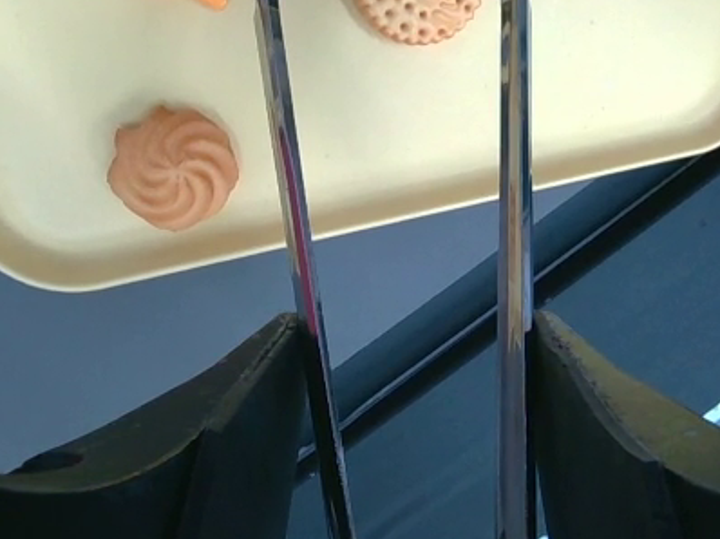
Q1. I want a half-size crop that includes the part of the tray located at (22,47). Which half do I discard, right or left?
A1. right

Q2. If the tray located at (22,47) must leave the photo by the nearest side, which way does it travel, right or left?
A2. left

